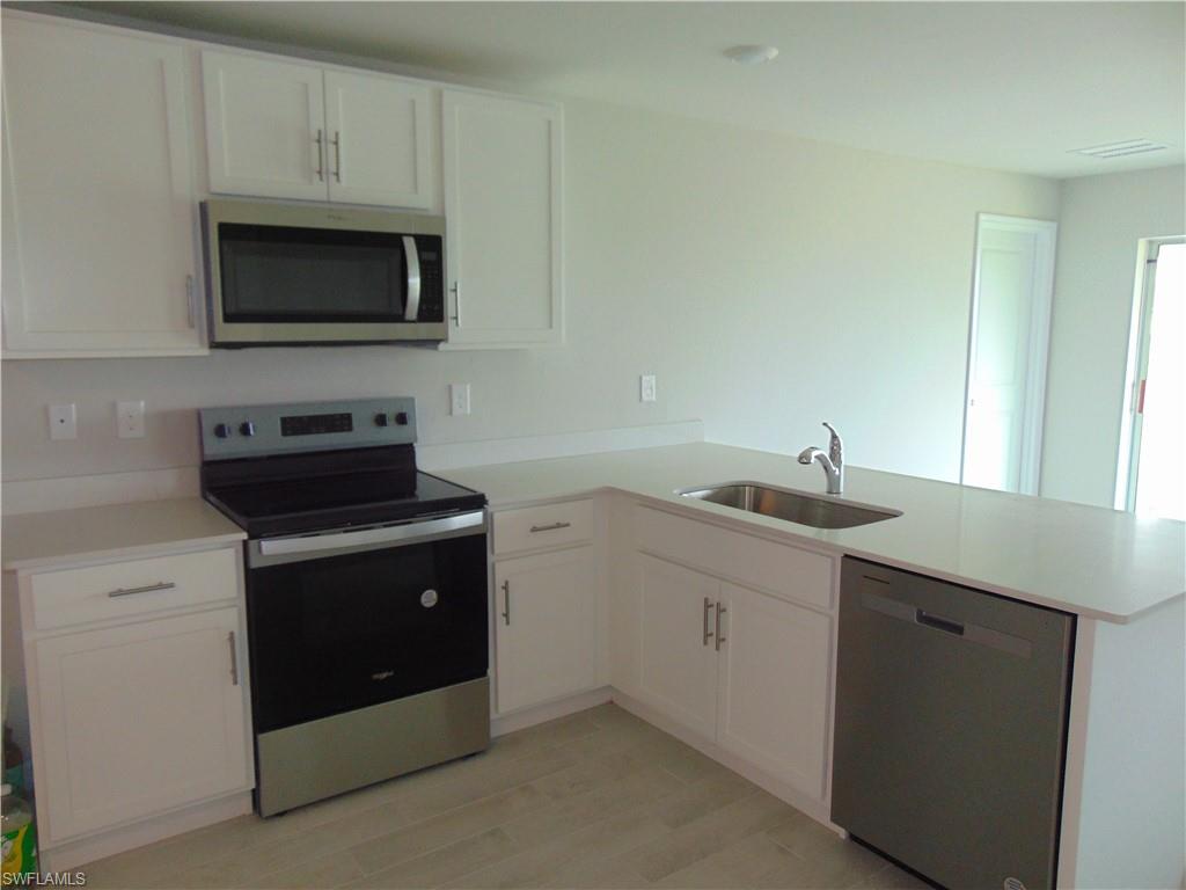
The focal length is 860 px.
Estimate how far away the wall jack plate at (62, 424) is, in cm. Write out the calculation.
Opposite edges: (62, 404), (62, 440)
True span ≈ 11.4 cm
Span in the image = 440 - 404 = 36 px
Distance = focal length * true span / span in the image = 860 * 11.4 / 36 = 272.3 cm
